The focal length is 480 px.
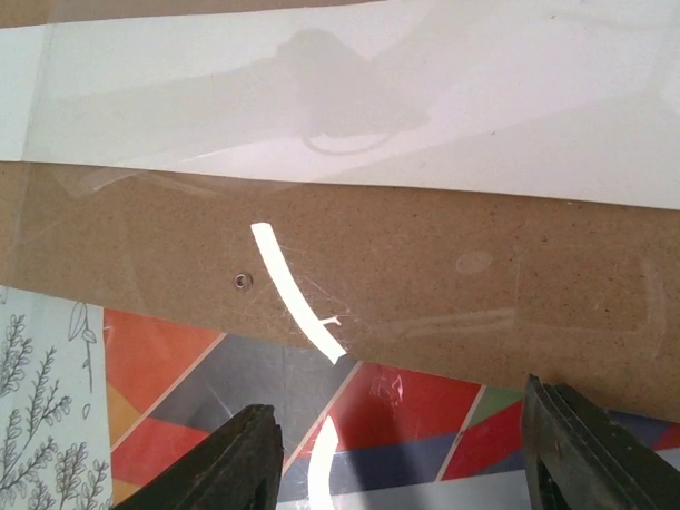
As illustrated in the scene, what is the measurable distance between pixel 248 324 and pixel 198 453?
0.053 metres

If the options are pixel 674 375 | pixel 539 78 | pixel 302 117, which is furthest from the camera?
pixel 302 117

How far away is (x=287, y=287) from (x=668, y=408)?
3.35 inches

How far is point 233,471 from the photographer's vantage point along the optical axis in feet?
0.238

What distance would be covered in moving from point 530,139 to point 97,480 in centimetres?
14.3

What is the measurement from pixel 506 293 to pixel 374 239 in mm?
33

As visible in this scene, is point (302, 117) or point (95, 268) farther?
point (95, 268)

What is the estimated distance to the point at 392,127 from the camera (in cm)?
11.5

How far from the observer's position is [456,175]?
10.6 centimetres

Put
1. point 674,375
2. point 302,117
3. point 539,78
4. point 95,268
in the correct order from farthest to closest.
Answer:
point 95,268, point 302,117, point 539,78, point 674,375

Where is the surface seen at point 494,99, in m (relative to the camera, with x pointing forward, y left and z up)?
(0.105, -0.035, 0.035)

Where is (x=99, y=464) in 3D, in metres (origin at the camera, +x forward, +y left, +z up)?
(0.138, 0.066, -0.058)

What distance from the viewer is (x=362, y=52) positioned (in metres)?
0.123

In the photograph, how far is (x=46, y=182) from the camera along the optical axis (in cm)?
16.5

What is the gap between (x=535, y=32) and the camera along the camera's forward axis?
10.4 cm

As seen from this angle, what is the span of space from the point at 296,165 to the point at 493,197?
5.1 cm

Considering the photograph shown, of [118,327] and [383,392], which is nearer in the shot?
[383,392]

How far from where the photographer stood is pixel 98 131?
158 millimetres

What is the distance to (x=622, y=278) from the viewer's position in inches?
3.45

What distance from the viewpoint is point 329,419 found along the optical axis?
4.37 inches

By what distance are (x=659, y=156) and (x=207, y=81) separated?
4.69 inches

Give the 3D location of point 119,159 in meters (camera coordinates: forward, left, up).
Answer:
(0.152, 0.066, 0.029)

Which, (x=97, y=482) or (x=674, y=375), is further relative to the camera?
(x=97, y=482)
